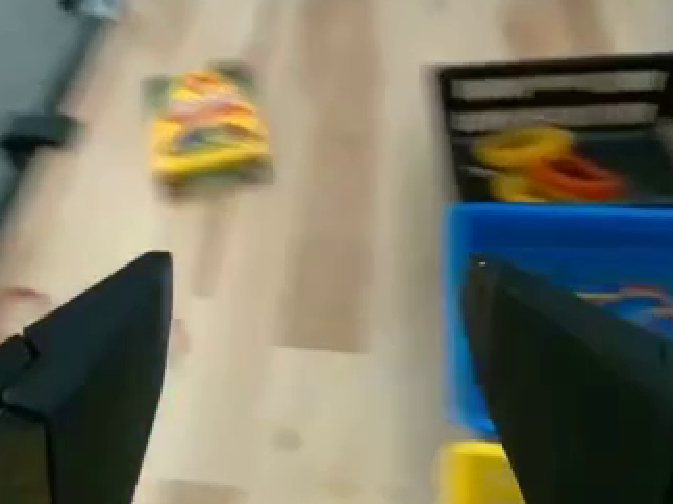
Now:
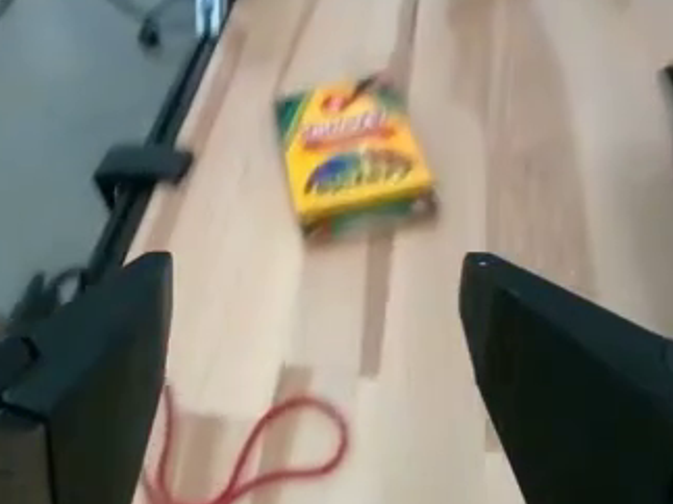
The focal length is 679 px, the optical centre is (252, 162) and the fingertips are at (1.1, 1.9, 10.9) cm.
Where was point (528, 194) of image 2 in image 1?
[338, 162]
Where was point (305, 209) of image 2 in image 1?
[169, 168]
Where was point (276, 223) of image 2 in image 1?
[145, 179]
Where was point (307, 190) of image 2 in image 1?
[172, 153]
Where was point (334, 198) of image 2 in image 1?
[193, 161]
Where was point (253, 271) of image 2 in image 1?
[123, 217]
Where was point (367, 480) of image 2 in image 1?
[200, 373]
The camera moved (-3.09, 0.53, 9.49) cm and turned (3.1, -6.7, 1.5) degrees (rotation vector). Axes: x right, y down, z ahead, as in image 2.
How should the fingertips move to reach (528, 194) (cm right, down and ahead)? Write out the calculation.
Same point in image 1: (338, 162)
Lens distortion: small
Without the rotation = (338, 162) rotated by (-3.1, 6.7, -1.5) degrees = (421, 196)
Disparity in x = 421 - 528 = -107 px
Pixels from centre = 421 - 252 = 169 px
Depth = (focal length * move right - pixels from centre * move ahead) / disparity = (679 * (-3.09) - 169 * 9.49) / (-107) = (-2098.11 - 1603.81) / (-107) = -3701.92 / (-107) = 34.6 cm
Right of the camera = (x - centre x) * depth / focal length = (528 - 252) * 34.6 / 679 = 14.1 cm
Down from the camera = (y - centre y) * depth / focal length = (194 - 162) * 34.6 / 679 = 1.6 cm
From the fingertips = (right, down, depth) - fingertips = (14.1, 1.6, 34.6) - (1.1, 1.9, 10.9) = (13.0, -0.3, 23.7) cm
Between the fingers? no
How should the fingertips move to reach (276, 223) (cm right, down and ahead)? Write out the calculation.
Same point in image 1: (145, 179)
Lens distortion: small
Without the rotation = (145, 179) rotated by (-3.1, 6.7, -1.5) degrees = (226, 217)
Disparity in x = 226 - 276 = -50 px
Pixels from centre = 226 - 252 = -26 px
Depth = (focal length * move right - pixels from centre * move ahead) / disparity = (679 * (-3.09) - (-26) * 9.49) / (-50) = (-2098.11 - (-246.74)) / (-50) = -1851.37 / (-50) = 37.0 cm
Right of the camera = (x - centre x) * depth / focal length = (276 - 252) * 37.0 / 679 = 1.3 cm
Down from the camera = (y - centre y) * depth / focal length = (223 - 162) * 37.0 / 679 = 3.3 cm
From the fingertips = (right, down, depth) - fingertips = (1.3, 3.3, 37.0) - (1.1, 1.9, 10.9) = (0.2, 1.4, 26.1) cm
Between the fingers? no
